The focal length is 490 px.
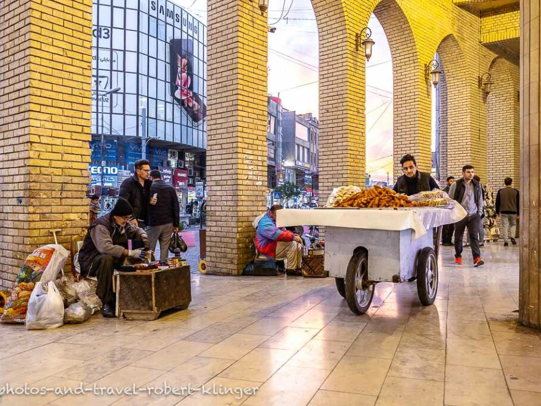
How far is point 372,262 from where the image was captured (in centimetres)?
517

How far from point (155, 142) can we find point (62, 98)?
106 feet

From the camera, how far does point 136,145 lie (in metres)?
36.0

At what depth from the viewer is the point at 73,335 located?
4445 mm

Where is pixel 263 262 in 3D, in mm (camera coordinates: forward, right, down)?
(7949, -115, 960)

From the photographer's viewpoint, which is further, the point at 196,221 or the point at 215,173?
the point at 196,221

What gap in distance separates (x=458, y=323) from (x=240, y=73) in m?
5.07

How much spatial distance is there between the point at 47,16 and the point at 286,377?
15.2ft

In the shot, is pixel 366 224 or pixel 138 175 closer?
pixel 366 224

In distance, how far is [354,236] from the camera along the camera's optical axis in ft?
17.3

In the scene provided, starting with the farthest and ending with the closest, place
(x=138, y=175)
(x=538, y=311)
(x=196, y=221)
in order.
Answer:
(x=196, y=221), (x=138, y=175), (x=538, y=311)

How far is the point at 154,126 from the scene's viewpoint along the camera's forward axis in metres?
35.7

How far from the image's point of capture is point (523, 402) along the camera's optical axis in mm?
2905

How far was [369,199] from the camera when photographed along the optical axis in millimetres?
5377

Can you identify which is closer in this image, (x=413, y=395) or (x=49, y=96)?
(x=413, y=395)

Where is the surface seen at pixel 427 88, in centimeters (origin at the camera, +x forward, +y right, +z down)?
(1277, 407, -298)

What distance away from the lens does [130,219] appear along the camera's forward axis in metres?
5.53

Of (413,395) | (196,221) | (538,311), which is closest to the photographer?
(413,395)

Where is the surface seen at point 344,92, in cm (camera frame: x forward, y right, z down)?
(1008, 152, -226)

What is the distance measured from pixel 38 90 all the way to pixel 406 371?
182 inches

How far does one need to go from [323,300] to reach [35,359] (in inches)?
128

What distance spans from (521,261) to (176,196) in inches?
193

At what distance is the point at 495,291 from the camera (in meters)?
6.44
